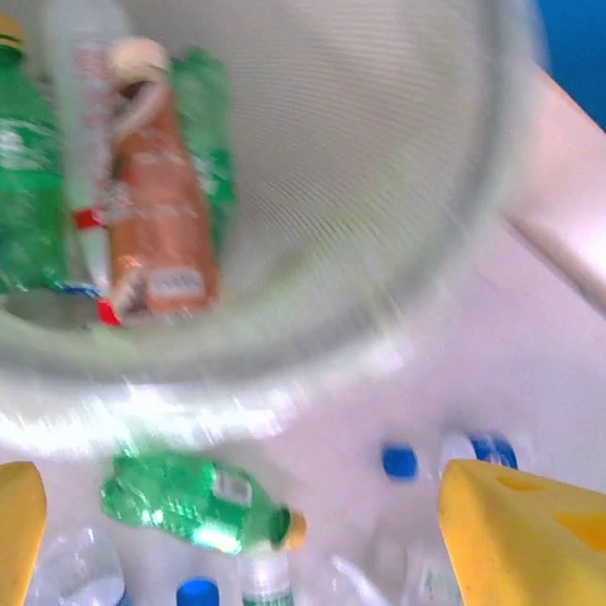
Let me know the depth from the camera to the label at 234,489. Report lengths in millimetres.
approximately 362 mm
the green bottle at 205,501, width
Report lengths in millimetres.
approximately 57 mm
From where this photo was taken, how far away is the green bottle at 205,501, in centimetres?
approximately 34.9 cm
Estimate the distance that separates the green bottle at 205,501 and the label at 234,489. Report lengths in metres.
approximately 0.025 m
